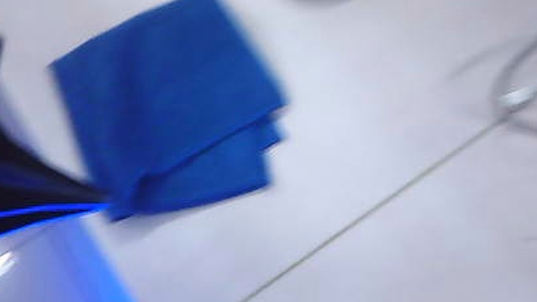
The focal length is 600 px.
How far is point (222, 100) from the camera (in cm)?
50.6
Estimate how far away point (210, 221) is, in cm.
48.7
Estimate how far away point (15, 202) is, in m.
0.318
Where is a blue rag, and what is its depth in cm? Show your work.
Location: (172, 100)
Edges: (80, 149), (266, 74)
Span in pixels = sqrt((266 - 80)^2 + (149 - 74)^2) = 201 px
Physical span ≈ 16.2 cm
Depth = focal length * physical span / span in pixels = 600 * 16.2 / 201 = 48.4 cm
